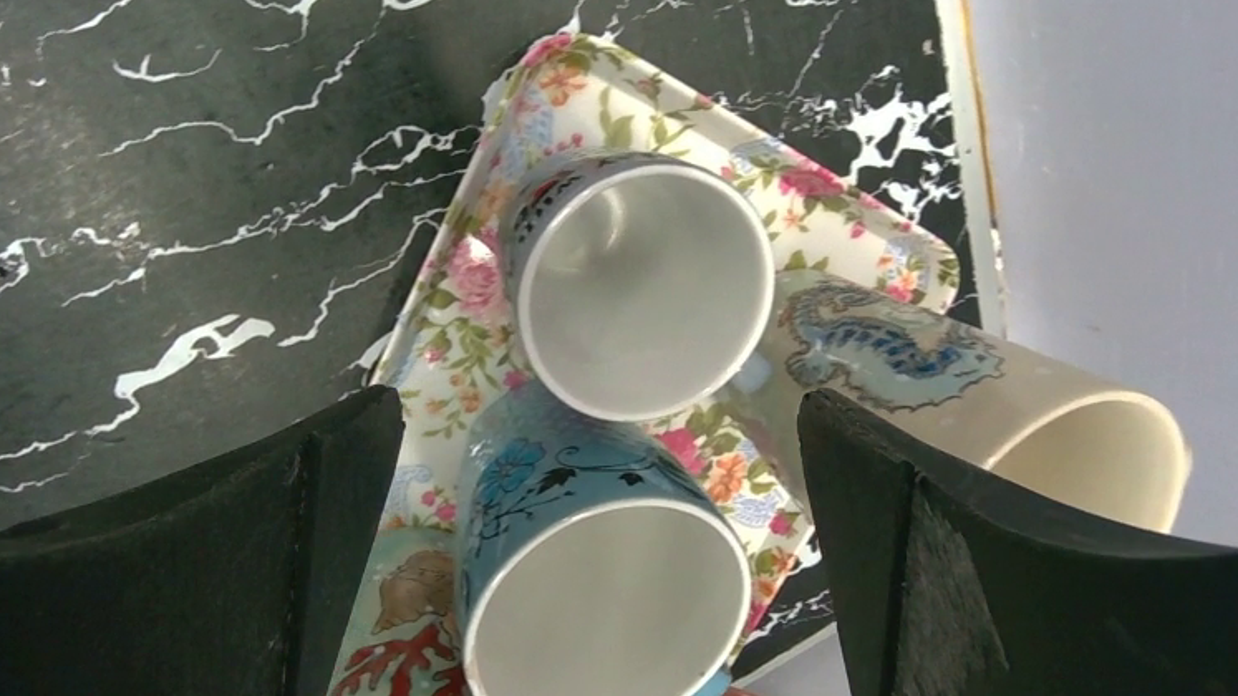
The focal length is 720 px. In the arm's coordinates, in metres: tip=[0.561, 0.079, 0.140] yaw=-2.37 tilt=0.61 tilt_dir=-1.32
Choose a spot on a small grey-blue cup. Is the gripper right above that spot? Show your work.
Small grey-blue cup: pixel (604, 585)
Where the gripper would land: (551, 338)
Gap right in the picture ≈ 0.017 m
Gap up in the picture ≈ -0.096 m
Picture right, in the arm's axes = (cos(yaw), sin(yaw)) = (cos(-2.37), sin(-2.37)) = (-0.717, -0.697)
Picture up, in the arm's axes = (-sin(yaw), cos(yaw)) = (0.697, -0.717)
Move = gap right * picture right + gap up * picture up = 0.017 * (-0.717, -0.697) + (-0.096) * (0.697, -0.717) = (-0.079, 0.057) m
Target = tip + move = (0.561, 0.079) + (-0.079, 0.057) = (0.482, 0.136) m
Distance to move = sqrt((-0.079)^2 + 0.057^2) = 0.097 m
Lined up (within 0.02 m)? 0.097 >= 0.02, so no
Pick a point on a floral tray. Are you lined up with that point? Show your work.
Floral tray: pixel (585, 93)
Where the gripper would land: (551, 338)
Gap right in the picture ≈ 0.035 m
Gap up in the picture ≈ 0.054 m
Picture right, in the arm's axes = (cos(yaw), sin(yaw)) = (cos(-2.37), sin(-2.37)) = (-0.717, -0.697)
Picture up, in the arm's axes = (-sin(yaw), cos(yaw)) = (0.697, -0.717)
Move = gap right * picture right + gap up * picture up = 0.035 * (-0.717, -0.697) + 0.054 * (0.697, -0.717) = (0.013, -0.063) m
Target = tip + move = (0.561, 0.079) + (0.013, -0.063) = (0.574, 0.016) m
Distance to move = sqrt(0.013^2 + (-0.063)^2) = 0.064 m
Lined up (within 0.02 m)? 0.064 >= 0.02, so no
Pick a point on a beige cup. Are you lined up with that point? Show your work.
Beige cup: pixel (1092, 444)
Where the gripper would land: (551, 338)
Gap right in the picture ≈ 0.147 m
Gap up in the picture ≈ -0.038 m
Picture right, in the arm's axes = (cos(yaw), sin(yaw)) = (cos(-2.37), sin(-2.37)) = (-0.717, -0.697)
Picture up, in the arm's axes = (-sin(yaw), cos(yaw)) = (0.697, -0.717)
Move = gap right * picture right + gap up * picture up = 0.147 * (-0.717, -0.697) + (-0.038) * (0.697, -0.717) = (-0.132, -0.075) m
Target = tip + move = (0.561, 0.079) + (-0.132, -0.075) = (0.429, 0.004) m
Distance to move = sqrt((-0.132)^2 + (-0.075)^2) = 0.152 m
Lined up (within 0.02 m)? 0.152 >= 0.02, so no
